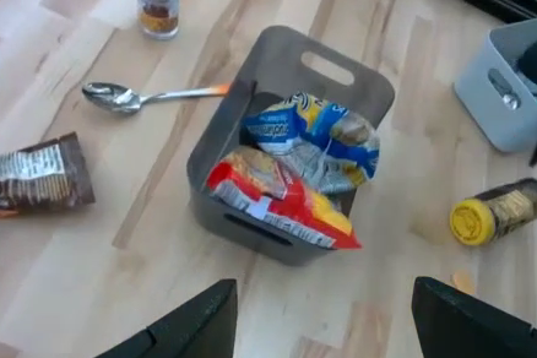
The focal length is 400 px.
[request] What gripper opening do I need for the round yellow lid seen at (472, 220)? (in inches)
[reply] 1.8 in
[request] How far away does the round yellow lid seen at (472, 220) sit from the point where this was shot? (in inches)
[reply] It's roughly 16.0 in from the lens.
